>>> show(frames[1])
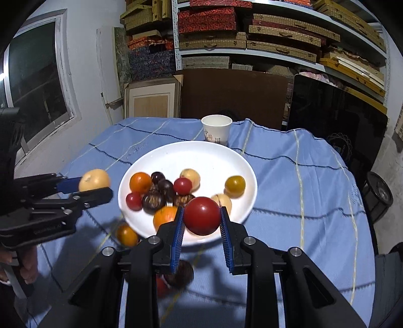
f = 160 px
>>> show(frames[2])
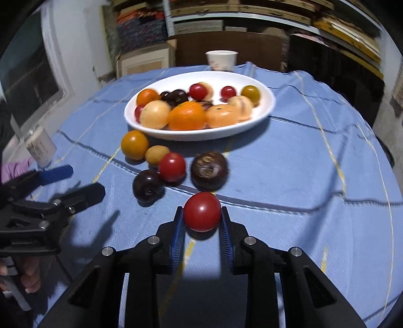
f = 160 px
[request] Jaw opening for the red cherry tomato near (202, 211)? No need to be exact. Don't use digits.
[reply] three centimetres
